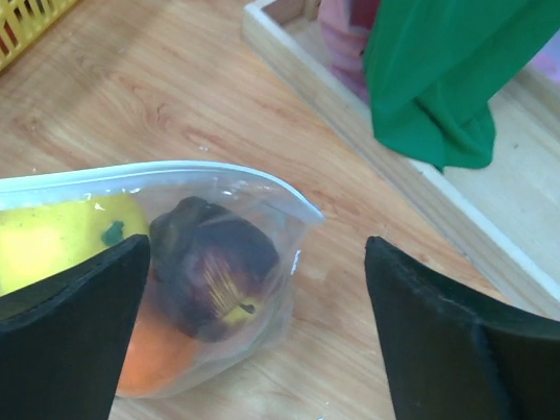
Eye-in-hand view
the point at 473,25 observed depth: 0.345 m
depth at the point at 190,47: 0.487 m
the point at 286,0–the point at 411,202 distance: 0.285 m
